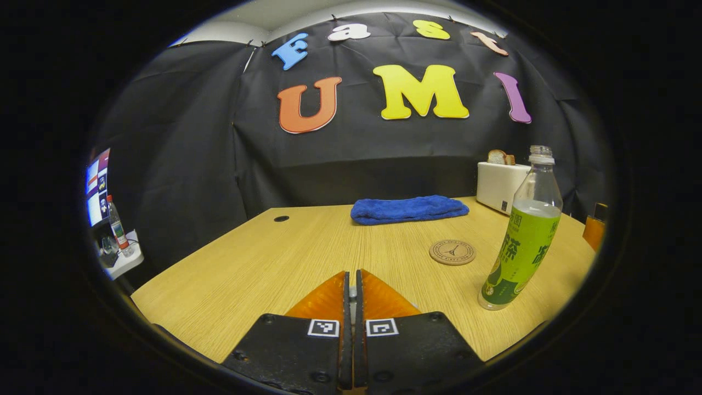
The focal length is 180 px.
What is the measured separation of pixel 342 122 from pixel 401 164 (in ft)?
0.91

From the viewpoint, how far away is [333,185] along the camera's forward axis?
0.65 meters

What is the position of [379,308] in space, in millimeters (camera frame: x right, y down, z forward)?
(17, 73, 88)

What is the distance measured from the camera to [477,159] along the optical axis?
0.49m

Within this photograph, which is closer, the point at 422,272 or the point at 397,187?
the point at 422,272

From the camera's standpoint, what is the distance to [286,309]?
0.17m

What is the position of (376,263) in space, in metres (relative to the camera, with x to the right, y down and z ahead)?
(0.043, 0.115, 0.274)

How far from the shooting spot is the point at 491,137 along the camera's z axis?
1.465 ft

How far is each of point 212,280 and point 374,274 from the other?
0.944 ft

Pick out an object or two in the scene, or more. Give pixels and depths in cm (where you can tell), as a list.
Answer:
- folded blue towel (409, 208): 47.9 cm
- wooden table (273, 257): 30.9 cm
- small bottle (117, 228)
- green label (520, 235)
- round cork coaster (453, 252): 25.7 cm

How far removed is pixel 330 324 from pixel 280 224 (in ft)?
1.60

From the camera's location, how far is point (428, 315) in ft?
0.22

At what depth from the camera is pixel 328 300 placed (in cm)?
9.8

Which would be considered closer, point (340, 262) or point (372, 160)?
point (340, 262)

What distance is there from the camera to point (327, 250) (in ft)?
1.09

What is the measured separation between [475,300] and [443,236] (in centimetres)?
20.0

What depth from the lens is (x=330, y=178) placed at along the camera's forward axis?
644 millimetres

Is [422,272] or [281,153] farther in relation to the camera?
[281,153]
